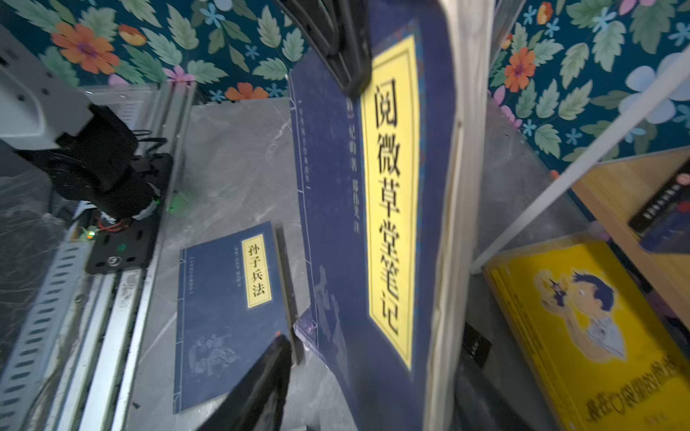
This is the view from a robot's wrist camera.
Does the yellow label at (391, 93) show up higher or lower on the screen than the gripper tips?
Higher.
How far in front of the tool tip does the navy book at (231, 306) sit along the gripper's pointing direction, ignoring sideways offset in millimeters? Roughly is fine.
Approximately 166 mm.
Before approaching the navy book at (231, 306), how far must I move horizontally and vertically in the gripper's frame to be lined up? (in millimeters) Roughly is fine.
Left by 164 mm and down by 159 mm.
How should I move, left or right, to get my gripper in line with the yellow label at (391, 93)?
Right.
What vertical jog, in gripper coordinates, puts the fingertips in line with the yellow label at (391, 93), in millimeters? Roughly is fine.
Up by 83 mm.
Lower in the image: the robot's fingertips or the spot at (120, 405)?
The spot at (120, 405).
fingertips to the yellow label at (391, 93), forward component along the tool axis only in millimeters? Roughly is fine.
Approximately 19 mm.
